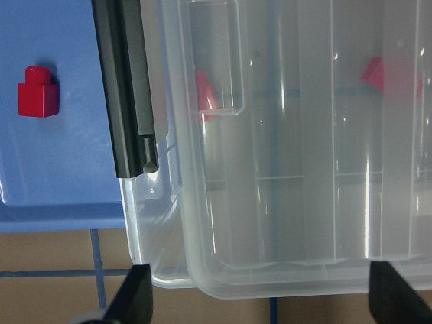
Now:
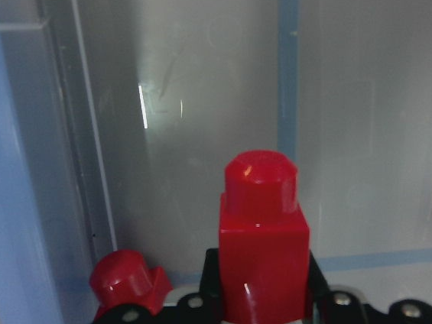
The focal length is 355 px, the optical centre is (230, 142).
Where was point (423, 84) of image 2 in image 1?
[332, 1]
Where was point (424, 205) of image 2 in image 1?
[338, 63]
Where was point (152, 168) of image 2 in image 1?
[210, 38]
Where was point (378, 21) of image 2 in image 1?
out of view
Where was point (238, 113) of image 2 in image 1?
[248, 13]
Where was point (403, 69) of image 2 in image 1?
out of view
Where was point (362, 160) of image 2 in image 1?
[305, 37]
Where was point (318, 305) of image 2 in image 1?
on the gripper
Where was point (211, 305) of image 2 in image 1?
on the gripper
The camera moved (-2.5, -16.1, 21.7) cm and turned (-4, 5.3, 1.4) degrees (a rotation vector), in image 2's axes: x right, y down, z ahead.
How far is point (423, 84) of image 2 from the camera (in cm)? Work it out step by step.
Match in image 1: (332, 1)
Lens distortion: small
With the camera's turn undone = (332, 1) rotated by (4, -5.3, -1.4) degrees = (296, -27)
Shift in x = 296 − 423 = -127 px
Pixels from centre = 296 − 230 = 66 px
Depth = (focal length × move right − pixels from centre × move ahead) / shift = (355 × (-2.5) − 66 × 21.7) / (-127) = (-887.5 − 1432.2) / (-127) = -2319.7 / (-127) = 18.3 cm
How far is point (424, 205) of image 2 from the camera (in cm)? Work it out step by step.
Match in image 1: (338, 63)
Lens distortion: small
With the camera's turn undone = (338, 63) rotated by (4, -5.3, -1.4) degrees = (302, 36)
Shift in y = 36 − 205 = -169 px
Pixels from centre = 36 − 142 = -106 px
Depth = (focal length × move down − pixels from centre × move ahead) / shift = (355 × (-16.1) − (-106) × 21.7) / (-169) = (-5715.5 − (-2300.2)) / (-169) = -3415.3 / (-169) = 20.2 cm
